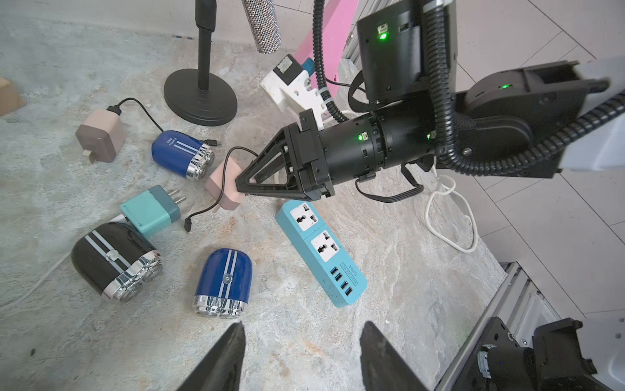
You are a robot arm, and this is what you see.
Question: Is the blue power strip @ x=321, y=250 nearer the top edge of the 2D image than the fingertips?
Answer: Yes.

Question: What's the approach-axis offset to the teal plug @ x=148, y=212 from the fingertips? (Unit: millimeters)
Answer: 149 millimeters ahead.

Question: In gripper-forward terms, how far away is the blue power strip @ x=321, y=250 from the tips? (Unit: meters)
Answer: Estimated 0.185 meters.

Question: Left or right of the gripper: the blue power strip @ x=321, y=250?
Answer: Right, I think.

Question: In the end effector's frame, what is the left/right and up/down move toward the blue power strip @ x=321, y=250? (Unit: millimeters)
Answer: It's 26 millimeters to the right and 104 millimeters down in the gripper's frame.

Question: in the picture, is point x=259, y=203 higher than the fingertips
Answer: Yes.

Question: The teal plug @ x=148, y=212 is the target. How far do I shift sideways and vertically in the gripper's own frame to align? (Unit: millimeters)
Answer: The alignment correction needed for the teal plug @ x=148, y=212 in gripper coordinates is 170 millimeters to the left and 27 millimeters down.

